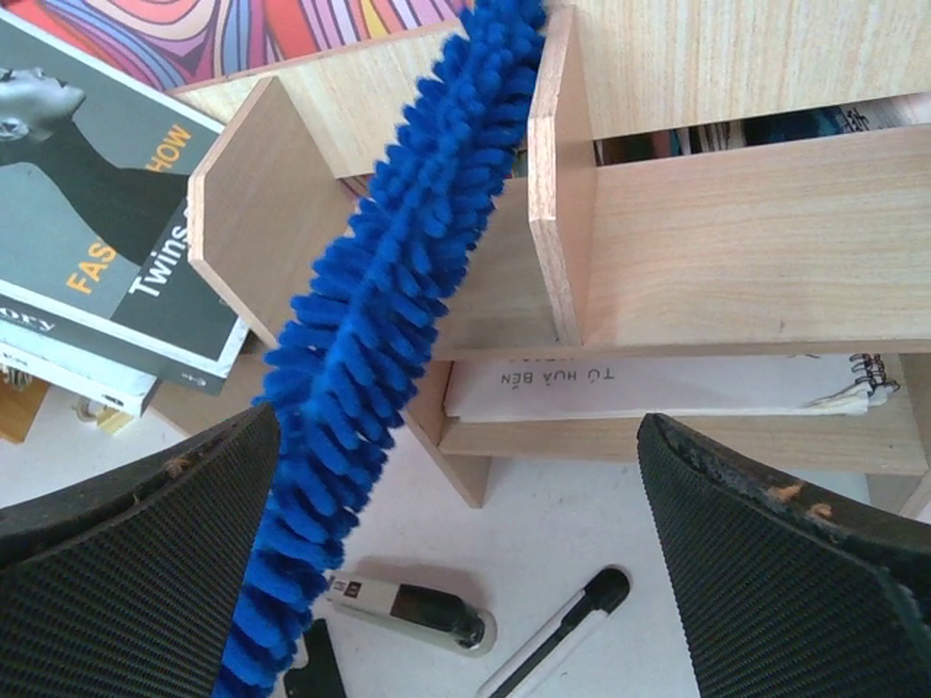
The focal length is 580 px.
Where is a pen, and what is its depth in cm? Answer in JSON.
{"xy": [534, 662], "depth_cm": 43.6}
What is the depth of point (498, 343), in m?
0.319
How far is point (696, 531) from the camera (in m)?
0.115
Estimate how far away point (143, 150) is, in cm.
35.9
